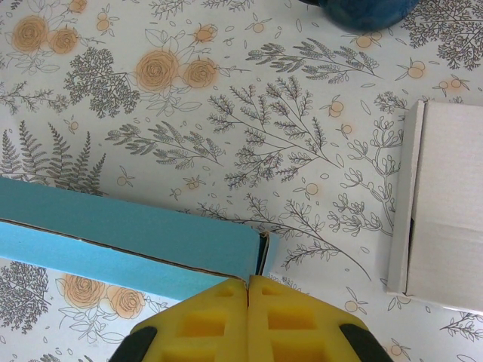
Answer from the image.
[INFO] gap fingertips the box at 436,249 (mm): 148
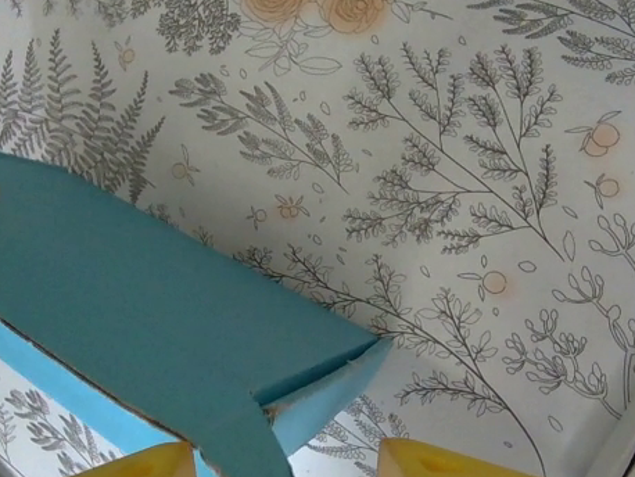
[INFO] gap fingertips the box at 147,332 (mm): 62
